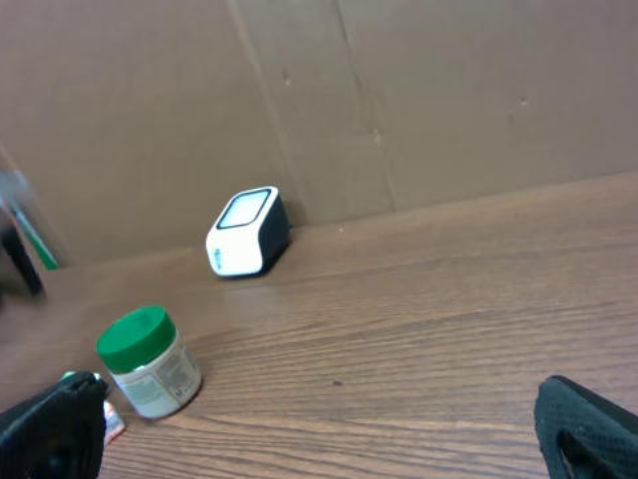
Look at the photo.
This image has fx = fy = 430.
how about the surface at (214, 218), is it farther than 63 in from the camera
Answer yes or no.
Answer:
no
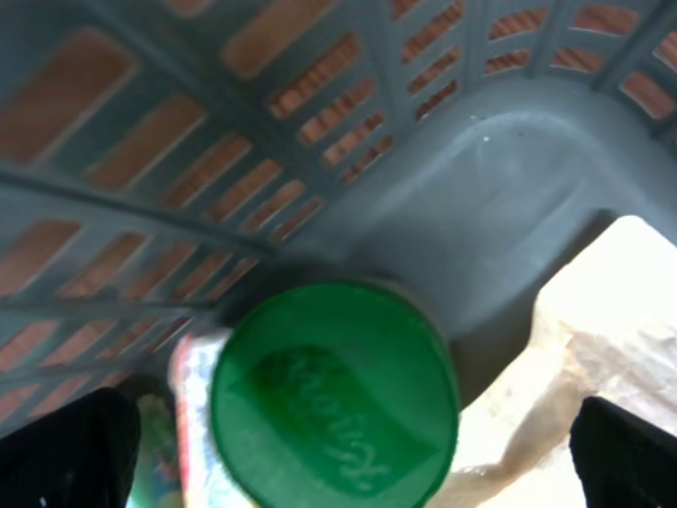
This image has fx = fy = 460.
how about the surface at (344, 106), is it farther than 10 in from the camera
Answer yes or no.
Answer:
no
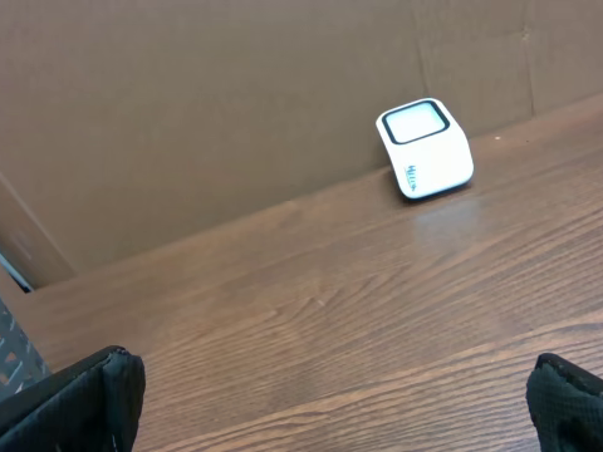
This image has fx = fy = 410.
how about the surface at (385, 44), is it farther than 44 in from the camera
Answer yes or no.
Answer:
no
